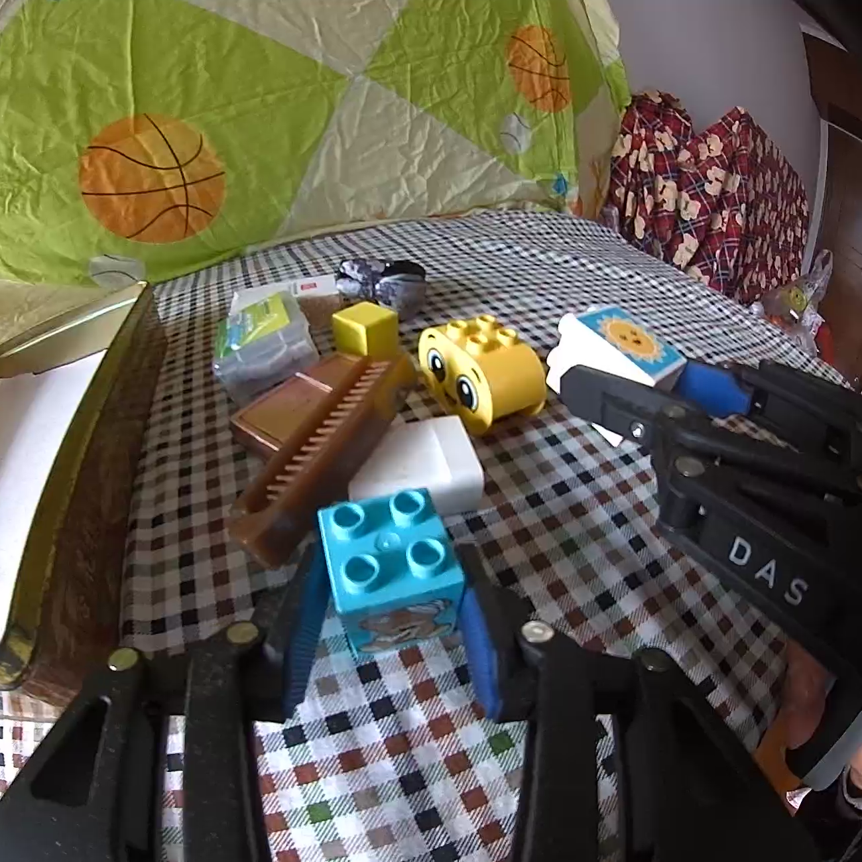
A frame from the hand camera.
I need the width of the blue brick. In millimetres, please.
Answer:
31 mm.
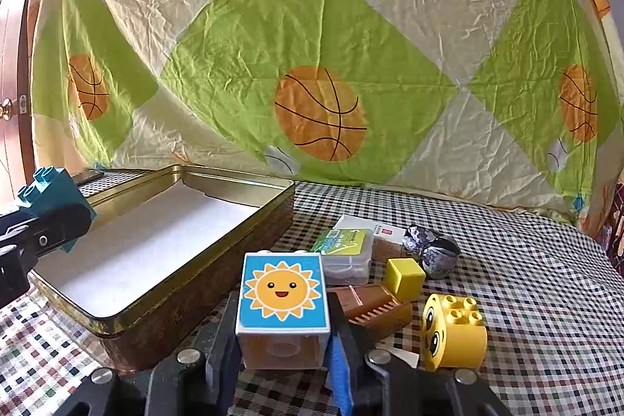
I need the width of the sun block seen at (284, 323). In millimetres, please.
Answer:
31 mm.
